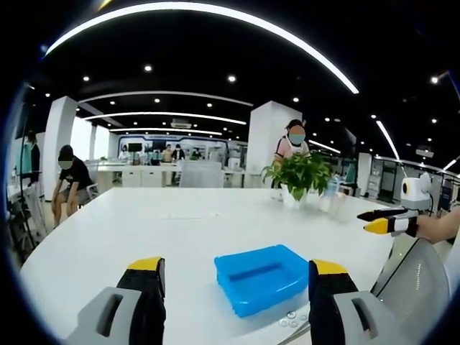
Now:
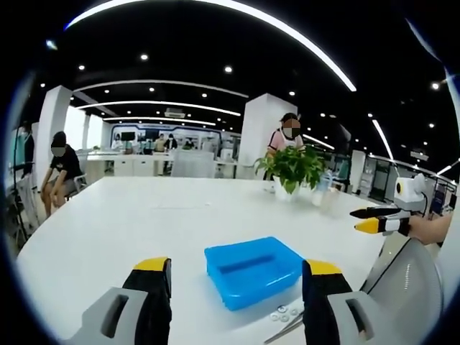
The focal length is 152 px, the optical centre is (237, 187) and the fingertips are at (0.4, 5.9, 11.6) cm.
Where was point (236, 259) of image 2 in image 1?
[246, 267]
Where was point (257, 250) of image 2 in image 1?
[266, 258]
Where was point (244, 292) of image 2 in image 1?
[253, 298]
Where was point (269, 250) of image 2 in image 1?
[278, 258]
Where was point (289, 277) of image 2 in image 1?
[297, 284]
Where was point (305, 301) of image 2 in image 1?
[311, 301]
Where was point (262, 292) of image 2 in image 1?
[271, 299]
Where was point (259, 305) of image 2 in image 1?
[269, 311]
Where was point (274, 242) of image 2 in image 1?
[283, 250]
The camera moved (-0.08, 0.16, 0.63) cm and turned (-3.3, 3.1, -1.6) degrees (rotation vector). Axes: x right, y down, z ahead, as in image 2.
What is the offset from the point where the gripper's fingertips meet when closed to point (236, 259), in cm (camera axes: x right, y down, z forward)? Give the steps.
In image 1: (246, 267)
Lens distortion: small
Without the rotation = (246, 267) rotated by (3.3, -3.1, 1.6) degrees = (236, 256)
Shift in y = 256 − 259 = -3 px, too small to triangulate
Depth by eye ≈ 29.4 cm
Right of the camera ≈ -0.2 cm
Down from the camera ≈ 15.1 cm
From the fingertips = (right, down, depth) − fingertips = (-0.2, 15.1, 29.4) − (0.4, 5.9, 11.6) = (-0.6, 9.2, 17.8) cm
Would closing now pinch that exact spot? no
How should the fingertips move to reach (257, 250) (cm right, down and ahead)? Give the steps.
In image 1: (266, 258)
Lens distortion: small
Without the rotation = (266, 258) rotated by (3.3, -3.1, 1.6) degrees = (255, 248)
Shift in x = 255 − 257 = -2 px, too small to triangulate
Depth by eye ≈ 31.7 cm
Right of the camera ≈ 4.4 cm
Down from the camera ≈ 14.1 cm
From the fingertips = (right, down, depth) − fingertips = (4.4, 14.1, 31.7) − (0.4, 5.9, 11.6) = (4.0, 8.2, 20.1) cm
Would closing now pinch that exact spot? no
